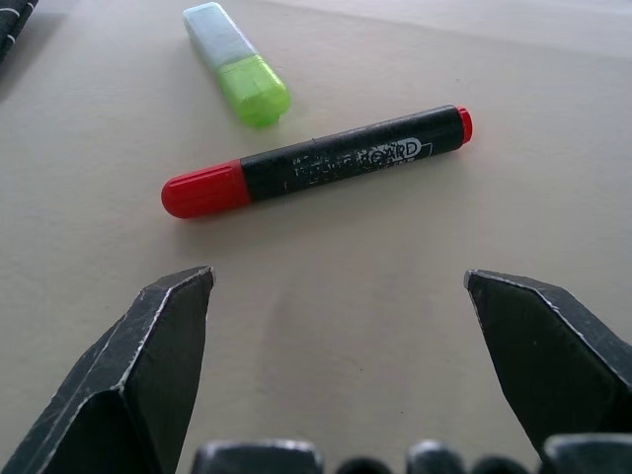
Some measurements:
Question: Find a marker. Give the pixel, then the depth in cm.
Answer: (313, 161), 15 centimeters

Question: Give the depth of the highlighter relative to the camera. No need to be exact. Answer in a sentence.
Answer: The distance from the camera to the highlighter is 18 centimeters.

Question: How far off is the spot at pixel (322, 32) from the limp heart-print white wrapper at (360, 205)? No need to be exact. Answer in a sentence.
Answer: I'd need a view that shows the limp heart-print white wrapper, and this one doesn't.

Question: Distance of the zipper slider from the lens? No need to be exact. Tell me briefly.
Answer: There isn't a zipper slider in this view.

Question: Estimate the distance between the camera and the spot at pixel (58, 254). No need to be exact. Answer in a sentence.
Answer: From where the picture was taken, the spot at pixel (58, 254) is about 14 centimeters away.

